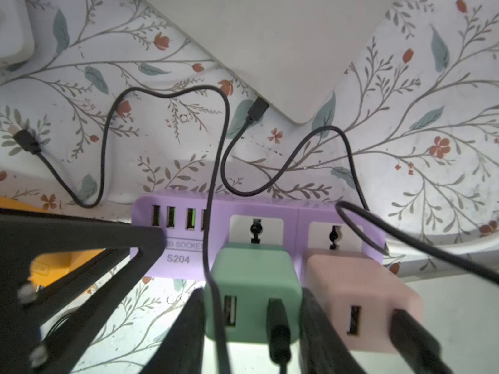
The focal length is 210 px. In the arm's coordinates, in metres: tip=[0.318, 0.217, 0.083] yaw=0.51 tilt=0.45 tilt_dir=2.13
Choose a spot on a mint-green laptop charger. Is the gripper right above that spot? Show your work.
Mint-green laptop charger: pixel (254, 275)
Where the gripper would land: (253, 302)
Gap right in the picture ≈ 0.001 m
Gap up in the picture ≈ 0.013 m
Picture right, in the arm's axes = (cos(yaw), sin(yaw)) = (cos(0.51), sin(0.51)) = (0.873, 0.488)
Picture up, in the arm's axes = (-sin(yaw), cos(yaw)) = (-0.488, 0.873)
Move = gap right * picture right + gap up * picture up = 0.001 * (0.873, 0.488) + 0.013 * (-0.488, 0.873) = (-0.005, 0.012) m
Goal = tip + move = (0.318, 0.217) + (-0.005, 0.012) = (0.313, 0.229) m
Length of the move = sqrt((-0.005)^2 + 0.012^2) = 0.013 m
Lined up (within 0.02 m)? 0.013 < 0.02, so yes
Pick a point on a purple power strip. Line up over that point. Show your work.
Purple power strip: pixel (292, 210)
Where the gripper would land: (253, 302)
Gap right in the picture ≈ 0.023 m
Gap up in the picture ≈ 0.035 m
Picture right, in the arm's axes = (cos(yaw), sin(yaw)) = (cos(0.51), sin(0.51)) = (0.873, 0.488)
Picture up, in the arm's axes = (-sin(yaw), cos(yaw)) = (-0.488, 0.873)
Move = gap right * picture right + gap up * picture up = 0.023 * (0.873, 0.488) + 0.035 * (-0.488, 0.873) = (0.003, 0.042) m
Goal = tip + move = (0.318, 0.217) + (0.003, 0.042) = (0.321, 0.259) m
Length of the move = sqrt(0.003^2 + 0.042^2) = 0.042 m
Lined up already (within 0.02 m)? 0.042 >= 0.02, so no
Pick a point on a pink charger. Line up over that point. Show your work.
Pink charger: pixel (360, 301)
Where the gripper would land: (253, 302)
Gap right in the picture ≈ 0.047 m
Gap up in the picture ≈ 0.002 m
Picture right, in the arm's axes = (cos(yaw), sin(yaw)) = (cos(0.51), sin(0.51)) = (0.873, 0.488)
Picture up, in the arm's axes = (-sin(yaw), cos(yaw)) = (-0.488, 0.873)
Move = gap right * picture right + gap up * picture up = 0.047 * (0.873, 0.488) + 0.002 * (-0.488, 0.873) = (0.040, 0.025) m
Goal = tip + move = (0.318, 0.217) + (0.040, 0.025) = (0.358, 0.242) m
Length of the move = sqrt(0.040^2 + 0.025^2) = 0.047 m
Lined up already (within 0.02 m)? 0.047 >= 0.02, so no
